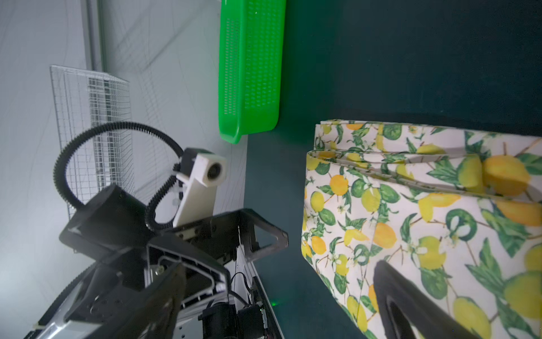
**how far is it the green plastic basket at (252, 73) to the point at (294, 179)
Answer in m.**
~0.200 m

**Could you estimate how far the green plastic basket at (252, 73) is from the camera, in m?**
Around 0.353 m.

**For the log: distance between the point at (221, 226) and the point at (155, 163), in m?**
0.461 m

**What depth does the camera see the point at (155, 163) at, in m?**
That's 0.580 m.

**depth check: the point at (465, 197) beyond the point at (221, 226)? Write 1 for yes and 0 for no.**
0

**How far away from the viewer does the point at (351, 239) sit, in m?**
0.194 m from the camera.

